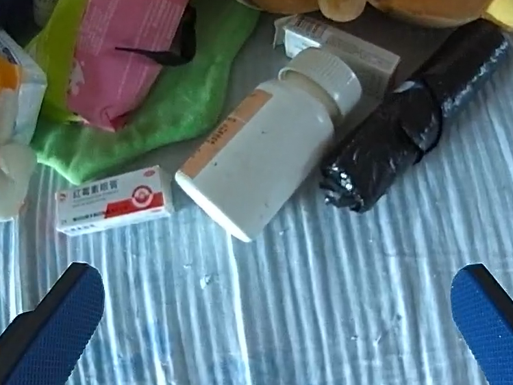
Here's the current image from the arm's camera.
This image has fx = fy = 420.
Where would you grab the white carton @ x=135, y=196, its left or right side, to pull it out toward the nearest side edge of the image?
left
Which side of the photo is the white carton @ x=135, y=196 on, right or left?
left
